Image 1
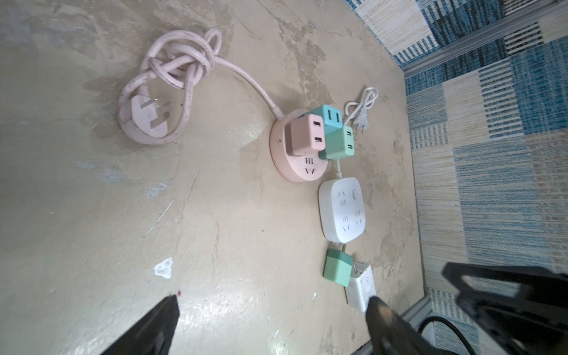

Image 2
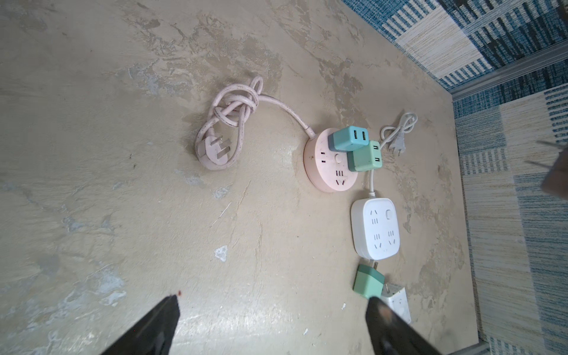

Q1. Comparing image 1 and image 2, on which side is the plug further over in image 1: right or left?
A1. right

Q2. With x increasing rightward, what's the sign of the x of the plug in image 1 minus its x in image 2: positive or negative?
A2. positive

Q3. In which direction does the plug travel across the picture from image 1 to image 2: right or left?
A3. left

